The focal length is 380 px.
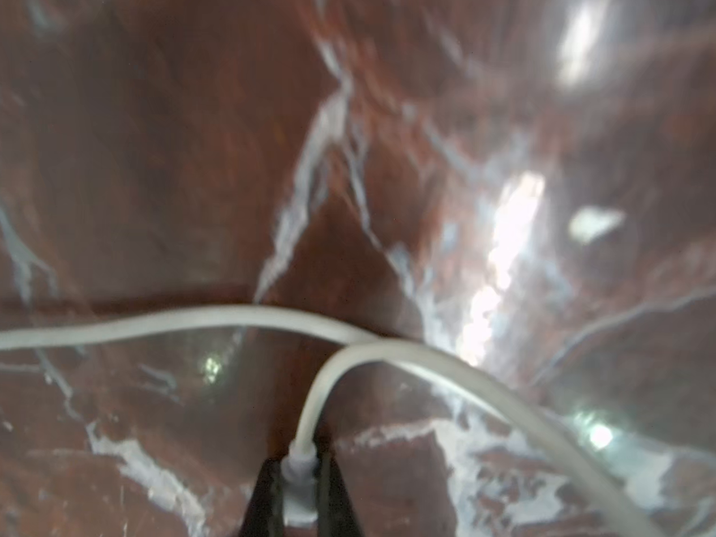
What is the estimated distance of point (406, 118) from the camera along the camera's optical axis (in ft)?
0.206

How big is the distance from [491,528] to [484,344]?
5.9 centimetres

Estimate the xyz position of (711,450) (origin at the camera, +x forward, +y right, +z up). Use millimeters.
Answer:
(100, 77, -37)

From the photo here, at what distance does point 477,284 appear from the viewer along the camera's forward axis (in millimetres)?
77

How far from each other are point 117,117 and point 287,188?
0.101 feet

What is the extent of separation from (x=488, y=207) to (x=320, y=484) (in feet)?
0.211

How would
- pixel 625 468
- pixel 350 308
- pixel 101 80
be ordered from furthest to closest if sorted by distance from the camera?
1. pixel 625 468
2. pixel 350 308
3. pixel 101 80

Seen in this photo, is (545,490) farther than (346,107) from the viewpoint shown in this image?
Yes

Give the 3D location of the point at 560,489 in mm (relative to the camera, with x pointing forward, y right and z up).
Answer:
(105, 49, -51)

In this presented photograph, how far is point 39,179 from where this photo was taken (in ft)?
0.203

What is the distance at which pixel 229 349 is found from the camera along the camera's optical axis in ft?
0.266

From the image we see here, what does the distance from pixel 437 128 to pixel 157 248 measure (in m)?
0.055

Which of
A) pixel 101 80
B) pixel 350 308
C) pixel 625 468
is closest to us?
pixel 101 80

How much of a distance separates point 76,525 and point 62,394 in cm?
5.4

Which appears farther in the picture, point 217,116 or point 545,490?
point 545,490

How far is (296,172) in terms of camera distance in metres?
0.065

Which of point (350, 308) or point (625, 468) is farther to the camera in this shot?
point (625, 468)

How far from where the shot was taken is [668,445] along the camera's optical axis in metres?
0.099

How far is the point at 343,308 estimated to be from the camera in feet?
0.257

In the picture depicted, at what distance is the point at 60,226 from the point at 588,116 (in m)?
0.094

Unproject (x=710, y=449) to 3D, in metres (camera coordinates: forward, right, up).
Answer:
(0.100, 0.077, -0.037)

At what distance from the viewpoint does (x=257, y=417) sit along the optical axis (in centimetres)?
9.1

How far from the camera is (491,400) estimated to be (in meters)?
0.091
